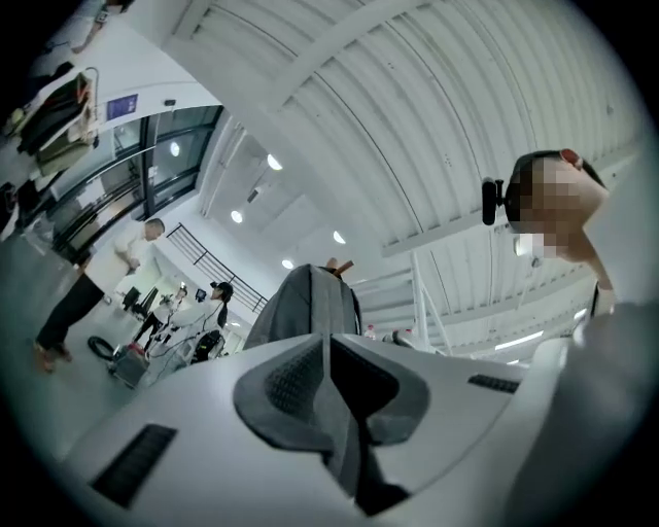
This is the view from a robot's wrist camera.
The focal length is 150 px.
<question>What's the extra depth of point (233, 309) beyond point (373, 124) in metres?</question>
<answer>About 3.70 metres.</answer>
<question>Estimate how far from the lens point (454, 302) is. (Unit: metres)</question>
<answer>About 2.17 metres.</answer>
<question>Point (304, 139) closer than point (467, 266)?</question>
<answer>Yes.</answer>
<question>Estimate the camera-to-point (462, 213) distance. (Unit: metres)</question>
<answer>About 1.22 metres.</answer>
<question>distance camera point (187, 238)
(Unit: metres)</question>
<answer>About 4.47 metres.</answer>
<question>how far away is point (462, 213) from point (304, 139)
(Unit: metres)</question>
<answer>About 1.64 metres.</answer>
